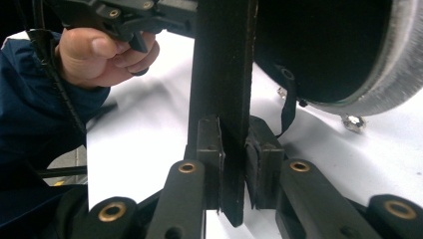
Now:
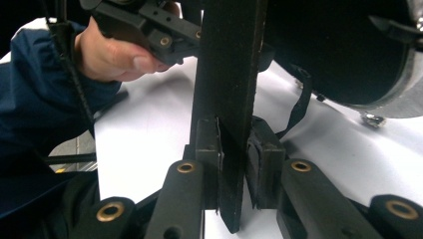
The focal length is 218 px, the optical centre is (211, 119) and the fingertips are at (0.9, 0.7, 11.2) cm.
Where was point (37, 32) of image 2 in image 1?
[20, 42]
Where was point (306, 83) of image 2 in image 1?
[290, 85]
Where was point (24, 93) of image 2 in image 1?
[11, 98]
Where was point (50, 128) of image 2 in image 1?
[41, 136]
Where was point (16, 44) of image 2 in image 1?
[4, 53]
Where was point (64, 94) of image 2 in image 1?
[49, 100]
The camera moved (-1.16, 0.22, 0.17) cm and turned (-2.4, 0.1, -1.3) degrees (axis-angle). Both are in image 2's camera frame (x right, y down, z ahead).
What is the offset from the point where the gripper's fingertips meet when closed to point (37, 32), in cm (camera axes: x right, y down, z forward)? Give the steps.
Same point in image 1: (20, 42)
Lens distortion: too large to triangulate
Depth ≈ 22.2 cm
Right of the camera ≈ -17.9 cm
Down from the camera ≈ -9.0 cm
Offset = (right, down, depth) − fingertips = (-17.9, -9.0, 22.2) − (0.9, 0.7, 11.2) = (-18.8, -9.7, 11.0) cm
Would closing now pinch that exact spot? no
